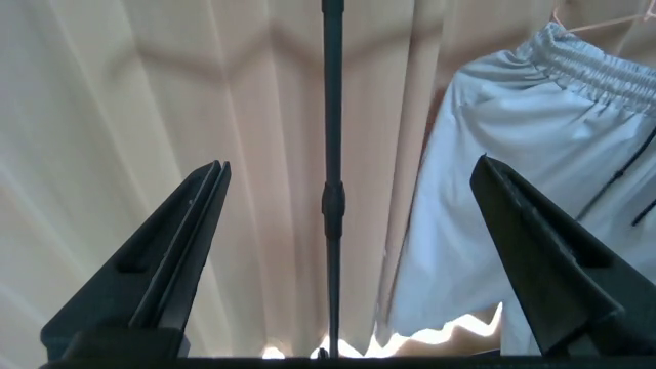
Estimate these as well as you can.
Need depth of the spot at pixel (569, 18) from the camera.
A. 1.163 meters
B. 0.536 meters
B
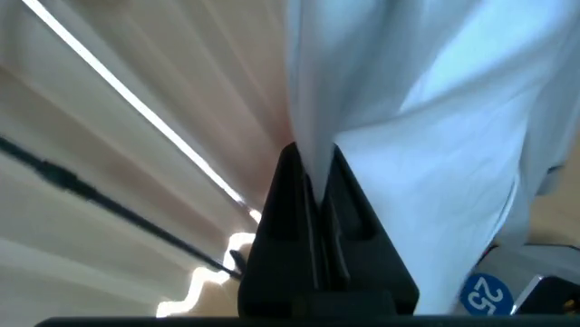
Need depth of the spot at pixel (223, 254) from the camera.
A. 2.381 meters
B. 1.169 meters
B
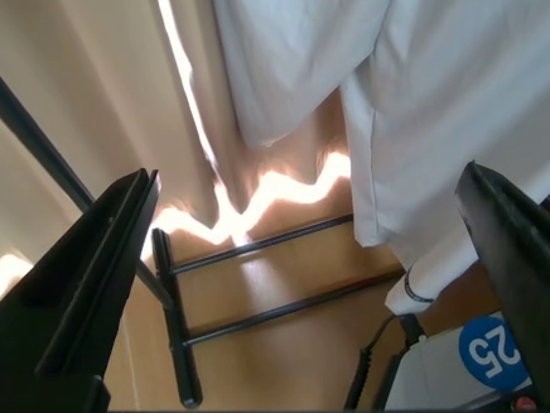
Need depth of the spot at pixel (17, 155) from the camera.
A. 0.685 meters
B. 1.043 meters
A
